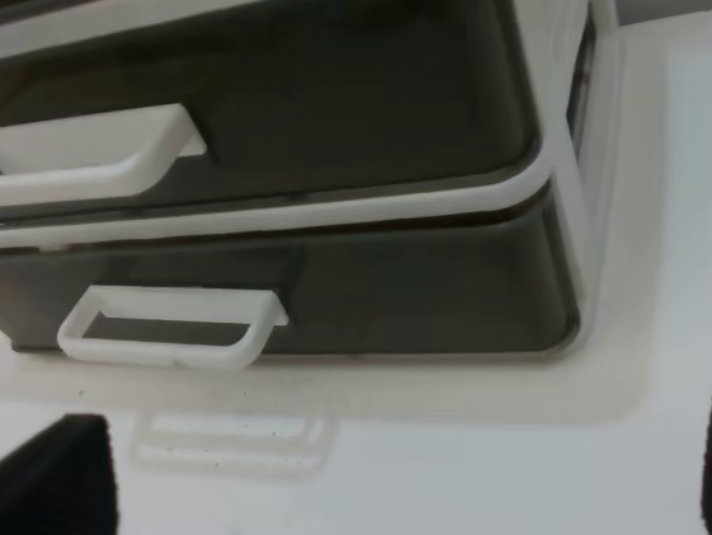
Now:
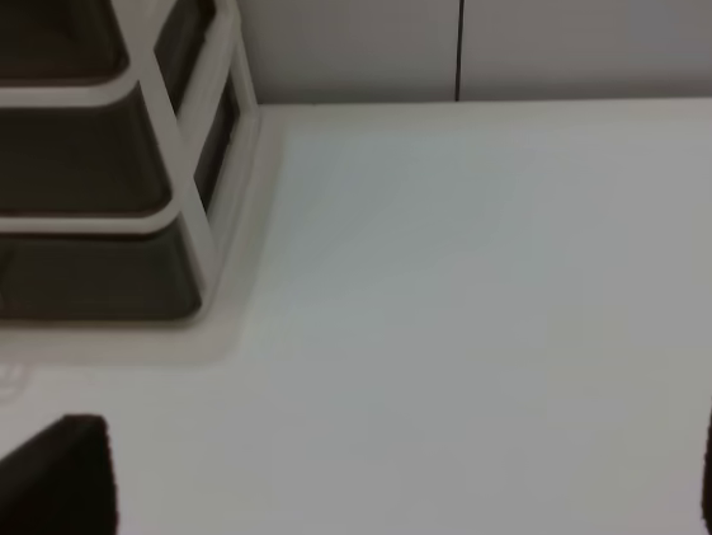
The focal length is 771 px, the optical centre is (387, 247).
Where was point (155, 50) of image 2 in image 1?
out of view
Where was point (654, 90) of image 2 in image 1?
out of view
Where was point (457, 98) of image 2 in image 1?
out of view
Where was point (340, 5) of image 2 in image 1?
out of view
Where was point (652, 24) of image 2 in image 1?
out of view
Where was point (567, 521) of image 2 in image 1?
out of view
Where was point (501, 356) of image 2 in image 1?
out of view
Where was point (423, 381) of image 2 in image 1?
out of view
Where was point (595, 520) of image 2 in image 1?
out of view
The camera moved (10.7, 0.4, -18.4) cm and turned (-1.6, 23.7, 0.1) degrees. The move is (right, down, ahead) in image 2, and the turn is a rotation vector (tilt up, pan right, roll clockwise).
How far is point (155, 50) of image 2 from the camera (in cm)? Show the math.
Same point in image 1: out of view, so can't triangulate
Depth ≈ 41.8 cm
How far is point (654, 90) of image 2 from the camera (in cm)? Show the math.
Same point in image 1: out of view, so can't triangulate
Depth ≈ 67.4 cm
